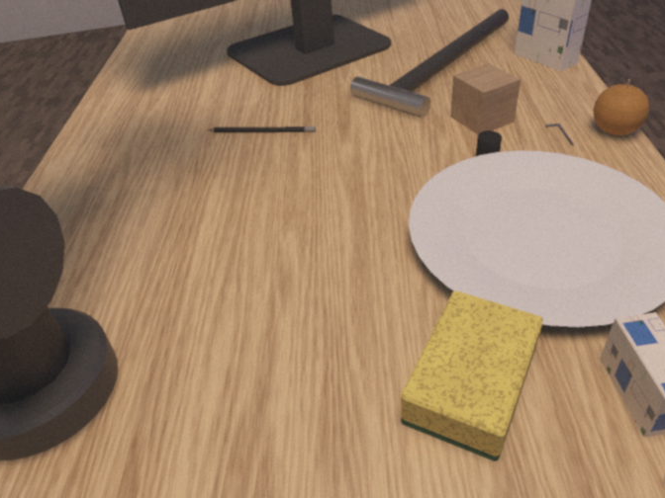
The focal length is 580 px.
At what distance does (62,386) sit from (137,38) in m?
0.742

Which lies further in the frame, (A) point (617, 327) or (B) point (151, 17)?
(B) point (151, 17)

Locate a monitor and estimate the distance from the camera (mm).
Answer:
(279,44), 911 mm

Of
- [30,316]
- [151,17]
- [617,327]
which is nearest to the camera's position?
[30,316]

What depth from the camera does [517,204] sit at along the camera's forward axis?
0.585m

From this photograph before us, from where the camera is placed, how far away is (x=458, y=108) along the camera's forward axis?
0.710 metres

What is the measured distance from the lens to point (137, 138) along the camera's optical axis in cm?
74.2

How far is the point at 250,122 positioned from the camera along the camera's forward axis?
2.479 ft

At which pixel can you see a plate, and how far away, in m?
[550, 237], 0.543 m

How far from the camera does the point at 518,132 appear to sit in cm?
69.3

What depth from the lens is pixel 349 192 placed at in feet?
2.057

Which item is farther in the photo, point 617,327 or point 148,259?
point 148,259

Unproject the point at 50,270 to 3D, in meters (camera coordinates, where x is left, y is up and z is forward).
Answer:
(0.181, -0.014, 0.386)

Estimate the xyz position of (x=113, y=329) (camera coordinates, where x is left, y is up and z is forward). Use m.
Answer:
(0.185, -0.068, 0.504)

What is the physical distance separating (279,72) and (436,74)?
22.6 centimetres

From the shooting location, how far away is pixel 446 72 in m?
0.826

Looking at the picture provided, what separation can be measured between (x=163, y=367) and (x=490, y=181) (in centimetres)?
37.1

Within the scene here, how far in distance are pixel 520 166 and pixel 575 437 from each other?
0.317 metres

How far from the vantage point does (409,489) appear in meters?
0.378

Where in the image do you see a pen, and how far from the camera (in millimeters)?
(263, 129), 728 millimeters
